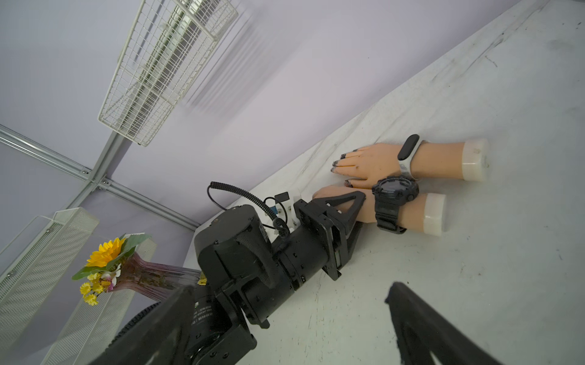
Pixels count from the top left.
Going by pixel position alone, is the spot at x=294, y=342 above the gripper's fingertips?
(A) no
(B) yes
(A) no
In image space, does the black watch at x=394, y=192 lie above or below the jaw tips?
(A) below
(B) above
(B) above
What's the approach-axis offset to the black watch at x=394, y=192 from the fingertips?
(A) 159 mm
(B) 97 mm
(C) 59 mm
(A) 159 mm
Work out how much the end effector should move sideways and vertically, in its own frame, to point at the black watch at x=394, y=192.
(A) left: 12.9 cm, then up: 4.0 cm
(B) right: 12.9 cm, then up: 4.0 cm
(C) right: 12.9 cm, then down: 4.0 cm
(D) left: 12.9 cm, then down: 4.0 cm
(C) right: 12.9 cm, then down: 4.0 cm
